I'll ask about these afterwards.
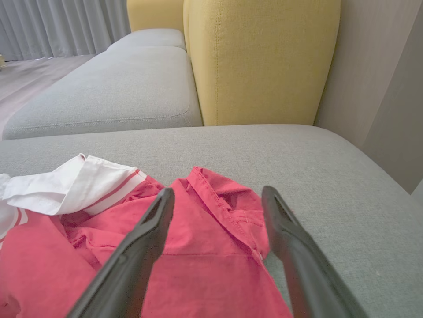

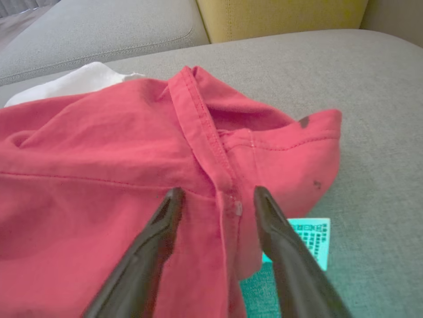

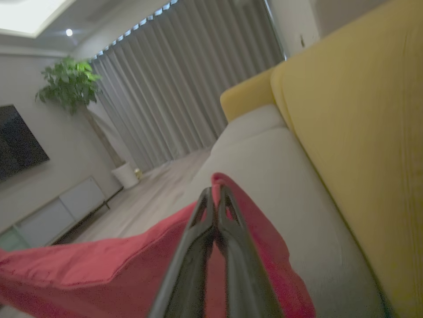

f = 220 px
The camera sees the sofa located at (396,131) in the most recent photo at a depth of 21.4 cm.
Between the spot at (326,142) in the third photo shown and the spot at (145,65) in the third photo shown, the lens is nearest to the spot at (326,142) in the third photo shown.
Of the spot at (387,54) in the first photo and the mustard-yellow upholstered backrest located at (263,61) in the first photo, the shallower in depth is the spot at (387,54) in the first photo.
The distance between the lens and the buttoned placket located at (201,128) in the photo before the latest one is 12.9 cm.
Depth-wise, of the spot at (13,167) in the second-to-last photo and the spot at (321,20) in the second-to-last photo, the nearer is the spot at (13,167) in the second-to-last photo.
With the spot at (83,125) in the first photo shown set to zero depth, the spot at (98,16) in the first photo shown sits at 252.3 cm.
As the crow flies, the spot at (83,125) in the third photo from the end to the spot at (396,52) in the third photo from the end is 71.1 cm.
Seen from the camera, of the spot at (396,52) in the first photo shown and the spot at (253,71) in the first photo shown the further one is the spot at (253,71) in the first photo shown.
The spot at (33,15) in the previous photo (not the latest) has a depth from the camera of 257.6 cm.
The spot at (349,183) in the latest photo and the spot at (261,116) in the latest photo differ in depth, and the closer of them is the spot at (349,183) in the latest photo.
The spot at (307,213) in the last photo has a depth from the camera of 48.2 cm.
